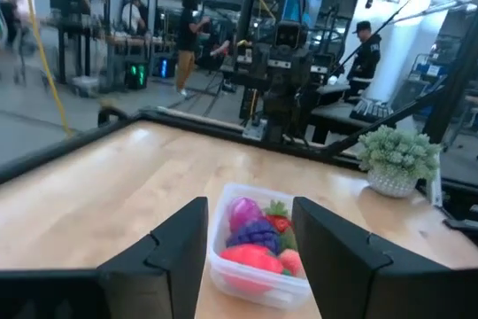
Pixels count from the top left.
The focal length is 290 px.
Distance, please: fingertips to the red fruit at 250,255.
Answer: 189 mm
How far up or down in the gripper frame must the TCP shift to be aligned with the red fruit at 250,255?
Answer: 128 mm down
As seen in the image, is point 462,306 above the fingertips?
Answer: no
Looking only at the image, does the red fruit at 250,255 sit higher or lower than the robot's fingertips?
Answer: lower
